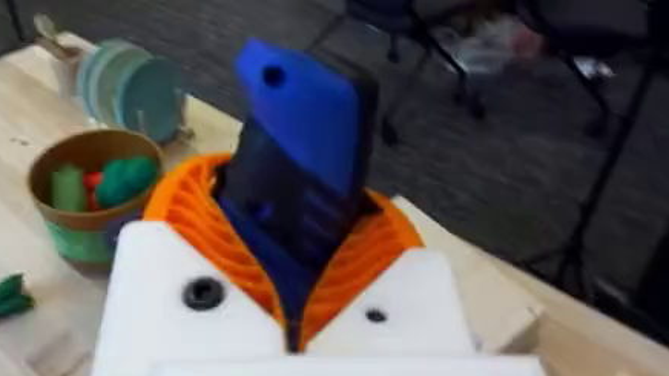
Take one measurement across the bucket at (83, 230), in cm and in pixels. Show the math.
Physical size ≈ 14.2 cm
Edge pixels: (53, 244), (122, 131)
Apparent size = sqrt((122 - 53)^2 + (244 - 131)^2) = 132 px
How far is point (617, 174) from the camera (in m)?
2.19
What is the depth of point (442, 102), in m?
2.58
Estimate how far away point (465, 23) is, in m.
2.91
